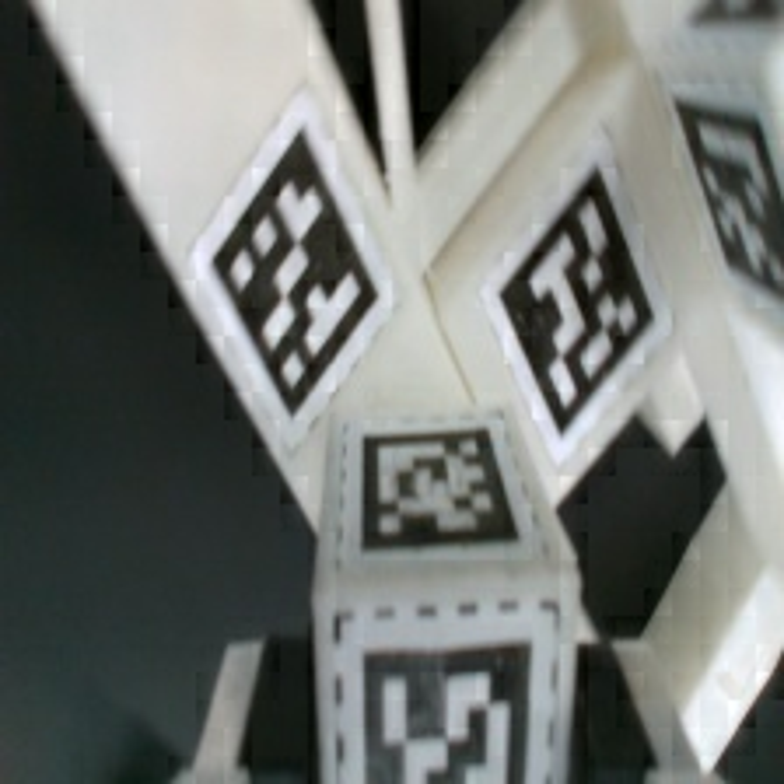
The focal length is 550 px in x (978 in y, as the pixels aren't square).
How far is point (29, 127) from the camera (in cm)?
17.7
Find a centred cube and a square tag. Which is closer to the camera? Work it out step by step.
Centred cube: pixel (446, 610), depth ≈ 6.1 cm
Square tag: pixel (295, 274), depth ≈ 9.6 cm
Compare the depths: 6.1 < 9.6
Closer: centred cube
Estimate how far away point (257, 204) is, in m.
0.093
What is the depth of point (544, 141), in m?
0.099
